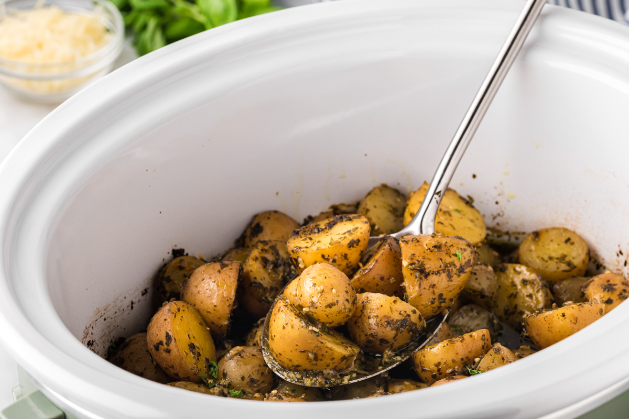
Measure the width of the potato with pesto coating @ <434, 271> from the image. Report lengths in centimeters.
3.4
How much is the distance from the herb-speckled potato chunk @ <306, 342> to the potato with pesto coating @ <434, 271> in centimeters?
7.8
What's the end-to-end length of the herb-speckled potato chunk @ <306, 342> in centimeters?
4.3
